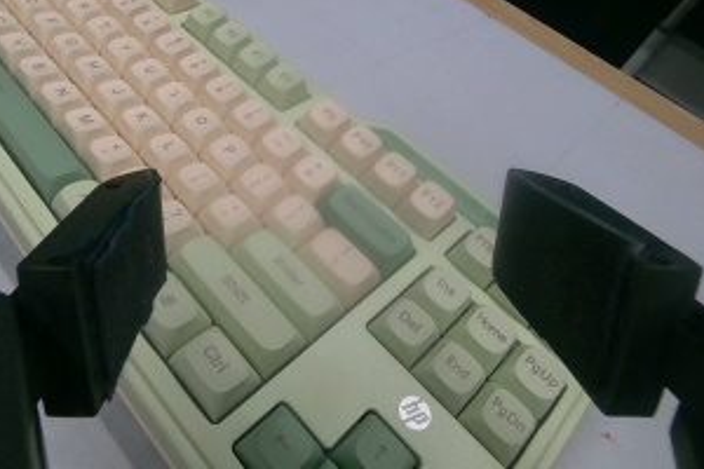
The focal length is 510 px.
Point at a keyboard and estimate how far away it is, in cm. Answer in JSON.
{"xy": [336, 350], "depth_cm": 16.1}
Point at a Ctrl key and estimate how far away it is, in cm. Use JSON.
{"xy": [212, 369], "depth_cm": 14.4}
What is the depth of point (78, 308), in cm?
6.7
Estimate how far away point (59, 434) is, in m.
0.149
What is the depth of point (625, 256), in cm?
7.0
